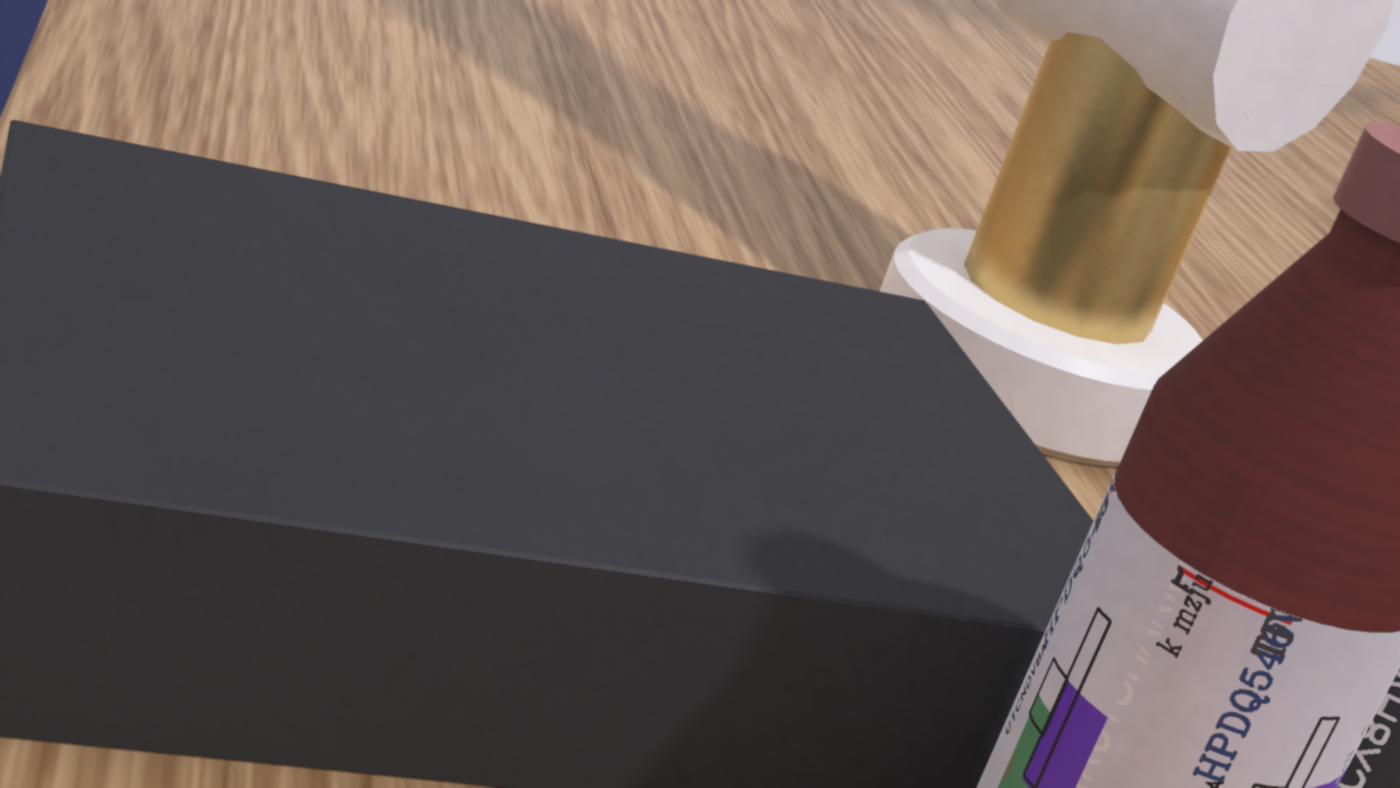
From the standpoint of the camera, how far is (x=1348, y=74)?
0.669 meters

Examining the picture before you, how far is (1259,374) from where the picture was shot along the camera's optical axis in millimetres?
352

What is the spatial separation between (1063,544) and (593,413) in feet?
0.371

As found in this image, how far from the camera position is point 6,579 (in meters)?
0.380

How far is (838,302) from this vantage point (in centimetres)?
58.4

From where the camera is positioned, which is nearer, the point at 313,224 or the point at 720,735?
the point at 720,735

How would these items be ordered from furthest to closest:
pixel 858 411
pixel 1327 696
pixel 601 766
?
pixel 858 411, pixel 601 766, pixel 1327 696

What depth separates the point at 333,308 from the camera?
0.479 meters

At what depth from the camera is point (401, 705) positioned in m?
0.414

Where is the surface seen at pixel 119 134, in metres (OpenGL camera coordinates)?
(-0.189, 0.085, -0.684)

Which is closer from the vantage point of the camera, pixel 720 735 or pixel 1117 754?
pixel 1117 754

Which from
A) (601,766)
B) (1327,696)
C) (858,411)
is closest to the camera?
(1327,696)

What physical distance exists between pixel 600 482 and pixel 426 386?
0.152 ft

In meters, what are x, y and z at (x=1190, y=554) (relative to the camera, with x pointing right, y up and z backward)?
(0.083, -0.027, -0.356)

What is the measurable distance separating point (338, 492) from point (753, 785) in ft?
0.365

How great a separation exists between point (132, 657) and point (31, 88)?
1.170 ft

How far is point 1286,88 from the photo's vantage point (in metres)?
0.650

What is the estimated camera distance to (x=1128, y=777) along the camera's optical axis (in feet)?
1.213

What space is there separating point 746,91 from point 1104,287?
32.2 cm

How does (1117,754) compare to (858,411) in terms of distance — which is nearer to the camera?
(1117,754)

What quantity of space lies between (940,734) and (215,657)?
155mm

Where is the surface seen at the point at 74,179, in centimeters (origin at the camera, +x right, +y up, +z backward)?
(-14.9, 5.1, -49.9)

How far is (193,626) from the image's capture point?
0.394 meters
